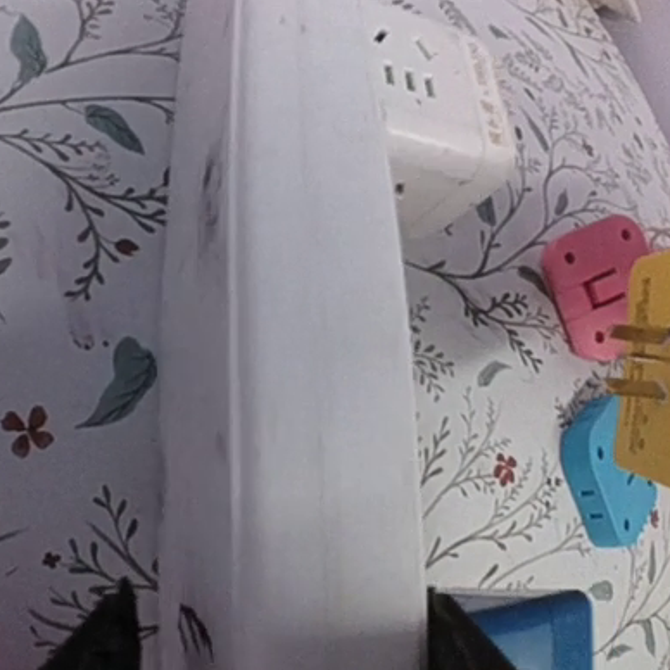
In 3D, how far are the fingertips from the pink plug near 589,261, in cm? 23.2 cm.
